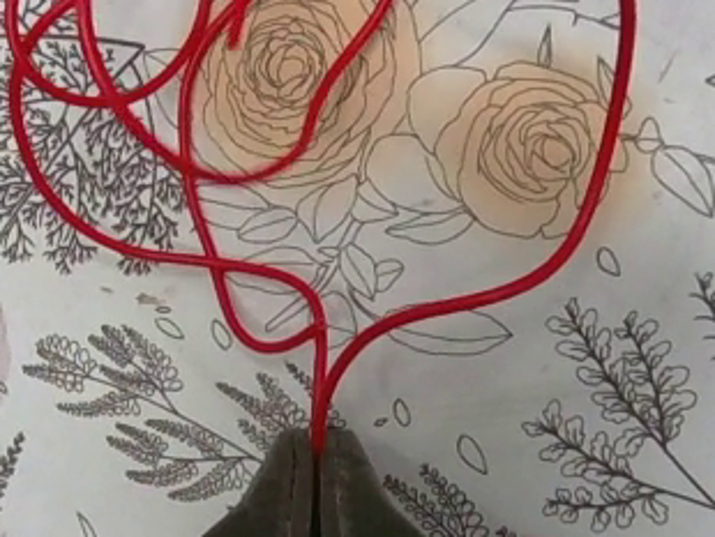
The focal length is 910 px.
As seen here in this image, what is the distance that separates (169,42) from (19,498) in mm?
91

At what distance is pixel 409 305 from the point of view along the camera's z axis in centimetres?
14.7

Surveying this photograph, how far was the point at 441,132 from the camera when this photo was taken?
144 millimetres

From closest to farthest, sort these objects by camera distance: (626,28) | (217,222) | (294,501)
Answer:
(294,501) → (626,28) → (217,222)

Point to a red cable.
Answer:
[284,77]

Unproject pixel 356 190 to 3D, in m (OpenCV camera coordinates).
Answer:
(0.000, -0.013, 0.149)

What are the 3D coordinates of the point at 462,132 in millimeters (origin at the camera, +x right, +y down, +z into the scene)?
(16, -21, 143)

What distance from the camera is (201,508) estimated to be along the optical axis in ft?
0.525

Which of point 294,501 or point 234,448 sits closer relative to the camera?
point 294,501

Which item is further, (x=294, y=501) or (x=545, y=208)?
(x=545, y=208)

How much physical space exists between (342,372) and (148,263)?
0.041 m

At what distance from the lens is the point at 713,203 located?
0.132 meters

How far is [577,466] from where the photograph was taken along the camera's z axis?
5.49 inches

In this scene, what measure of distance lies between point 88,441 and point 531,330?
3.33 inches

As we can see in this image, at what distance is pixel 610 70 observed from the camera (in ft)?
0.448

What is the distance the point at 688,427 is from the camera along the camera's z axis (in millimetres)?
134

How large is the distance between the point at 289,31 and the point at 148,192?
0.037 metres

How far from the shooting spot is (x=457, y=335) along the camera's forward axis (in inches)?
5.69
